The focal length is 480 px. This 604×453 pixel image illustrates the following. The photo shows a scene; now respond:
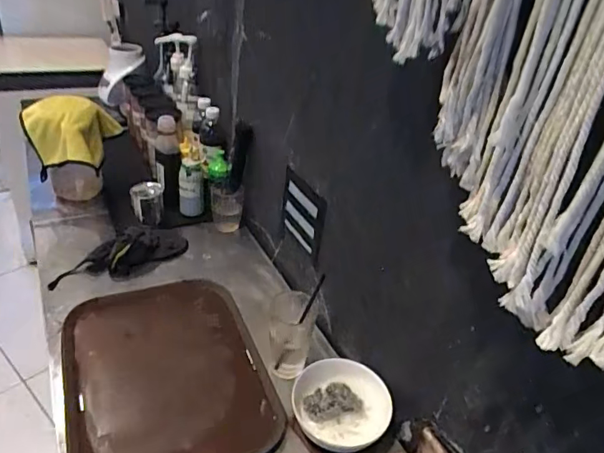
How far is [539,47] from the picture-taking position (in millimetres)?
349

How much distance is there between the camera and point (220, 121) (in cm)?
114.0

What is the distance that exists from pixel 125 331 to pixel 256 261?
303 mm

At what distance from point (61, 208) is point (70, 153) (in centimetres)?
18.8

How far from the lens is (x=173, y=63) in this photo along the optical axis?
126.5cm

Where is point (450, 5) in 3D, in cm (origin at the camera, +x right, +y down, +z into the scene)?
(12.9, -19.1, 41.2)

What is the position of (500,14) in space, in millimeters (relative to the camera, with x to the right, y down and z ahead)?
(156, -167, 374)

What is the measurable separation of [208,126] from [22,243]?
1318mm

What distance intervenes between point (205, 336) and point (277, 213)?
293mm

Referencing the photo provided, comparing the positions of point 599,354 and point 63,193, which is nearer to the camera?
point 599,354

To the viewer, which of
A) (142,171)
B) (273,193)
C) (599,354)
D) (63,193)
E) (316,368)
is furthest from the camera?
(142,171)

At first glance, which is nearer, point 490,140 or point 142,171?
point 490,140

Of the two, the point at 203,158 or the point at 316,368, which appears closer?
the point at 316,368

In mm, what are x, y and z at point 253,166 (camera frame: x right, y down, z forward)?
(-112, -136, 1088)

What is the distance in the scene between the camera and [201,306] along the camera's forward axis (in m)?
0.906

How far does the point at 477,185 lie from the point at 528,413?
261mm

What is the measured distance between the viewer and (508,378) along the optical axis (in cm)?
52.7

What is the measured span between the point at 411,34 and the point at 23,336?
1929mm

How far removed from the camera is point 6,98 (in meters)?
1.552

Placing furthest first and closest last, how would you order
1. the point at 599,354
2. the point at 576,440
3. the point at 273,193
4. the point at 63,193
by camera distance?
1. the point at 63,193
2. the point at 273,193
3. the point at 576,440
4. the point at 599,354

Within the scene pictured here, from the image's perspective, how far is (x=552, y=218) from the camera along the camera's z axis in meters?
0.357

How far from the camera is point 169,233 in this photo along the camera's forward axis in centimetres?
104.8

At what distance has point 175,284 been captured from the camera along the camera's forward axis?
937mm
